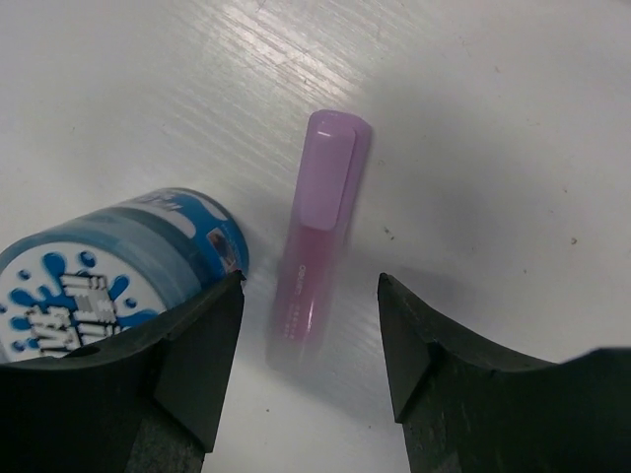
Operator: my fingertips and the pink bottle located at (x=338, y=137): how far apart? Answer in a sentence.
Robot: Measured from the fingertips, the pink bottle is 5.7 centimeters away.
